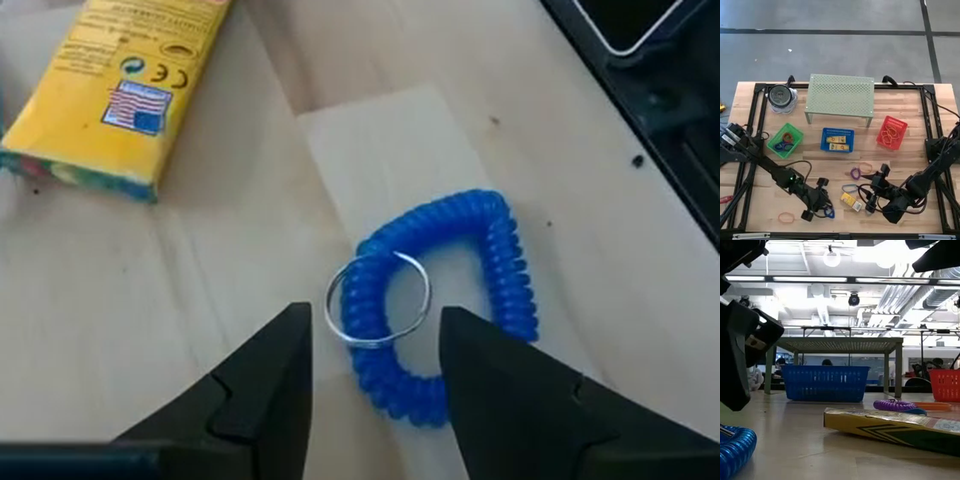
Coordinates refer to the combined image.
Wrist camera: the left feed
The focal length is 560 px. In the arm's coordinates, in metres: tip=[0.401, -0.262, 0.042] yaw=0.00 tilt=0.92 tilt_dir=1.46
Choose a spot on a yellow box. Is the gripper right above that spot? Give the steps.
Yellow box: at (144, 57)
Spot straight below the gripper: (364, 357)
Gap right in the picture ~ -0.056 m
Gap up in the picture ~ 0.070 m
Picture right, in the arm's axes = (cos(yaw), sin(yaw)) = (cos(0.00), sin(0.00)) = (1.000, 0.000)
Picture up, in the arm's axes = (-sin(yaw), cos(yaw)) = (0.000, 1.000)
Move = gap right * picture right + gap up * picture up = -0.056 * (1.000, 0.000) + 0.070 * (0.000, 1.000) = (-0.056, 0.070) m
Goal = tip + move = (0.401, -0.262) + (-0.056, 0.070) = (0.345, -0.192) m
Length of the move = sqrt((-0.056)**2 + 0.070**2) = 0.090 m
Lined up (within 0.02 m)? 0.090 >= 0.02, so no
